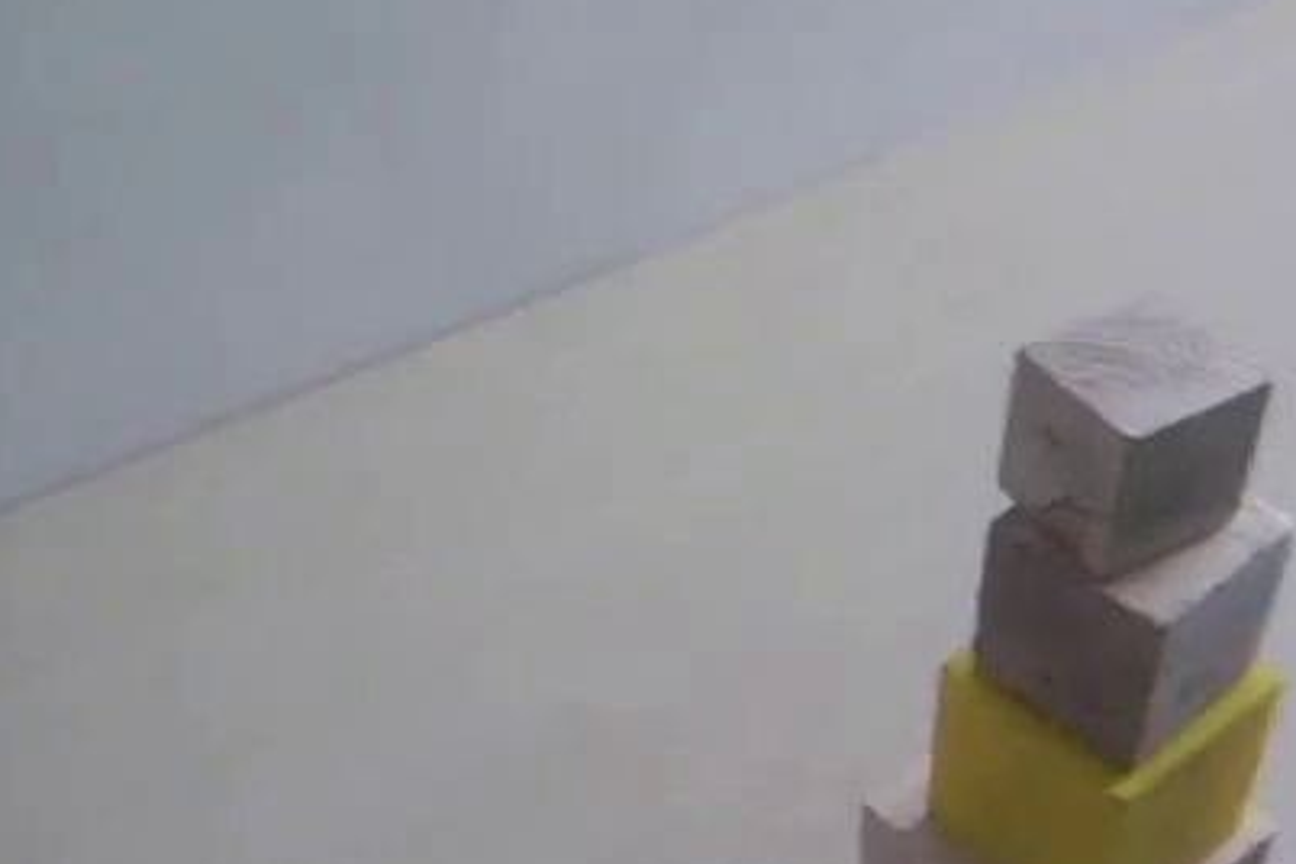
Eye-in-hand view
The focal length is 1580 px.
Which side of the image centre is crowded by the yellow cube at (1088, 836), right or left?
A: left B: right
B
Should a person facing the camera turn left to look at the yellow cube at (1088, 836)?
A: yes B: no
A
